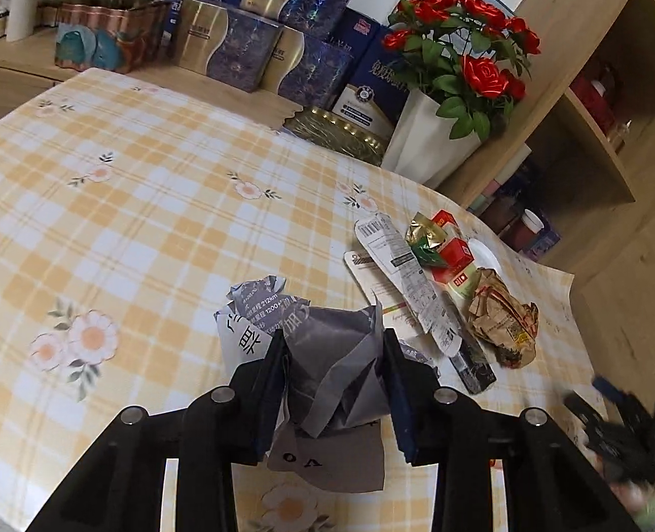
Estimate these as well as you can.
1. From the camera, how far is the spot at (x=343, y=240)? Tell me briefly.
Maybe 0.360 m.
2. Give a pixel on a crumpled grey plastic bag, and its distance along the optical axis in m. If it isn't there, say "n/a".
(x=330, y=360), 0.104 m
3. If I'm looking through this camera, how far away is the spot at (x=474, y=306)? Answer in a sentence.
The depth is 0.348 m.
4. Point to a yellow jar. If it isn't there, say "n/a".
n/a
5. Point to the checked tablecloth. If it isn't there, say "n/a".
(x=132, y=234)
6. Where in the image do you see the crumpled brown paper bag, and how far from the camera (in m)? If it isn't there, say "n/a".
(x=505, y=320), 0.325 m
